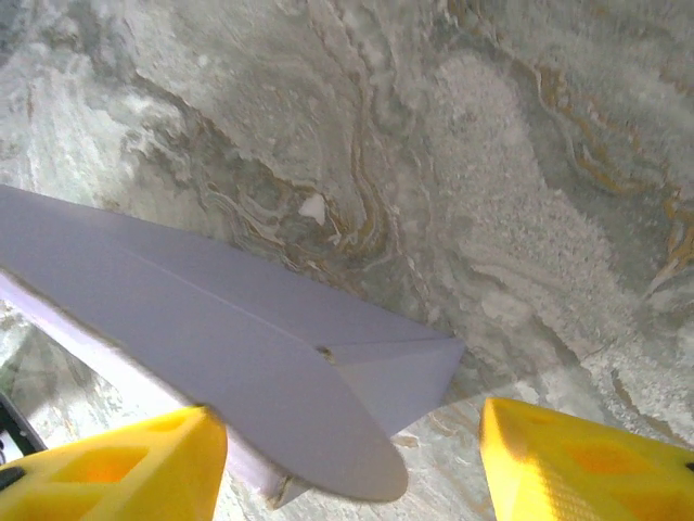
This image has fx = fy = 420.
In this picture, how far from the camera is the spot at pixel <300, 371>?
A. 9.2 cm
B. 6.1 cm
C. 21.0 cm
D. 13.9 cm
A

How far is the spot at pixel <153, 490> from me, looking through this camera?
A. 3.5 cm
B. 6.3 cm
B

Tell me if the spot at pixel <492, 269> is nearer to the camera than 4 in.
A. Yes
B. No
B

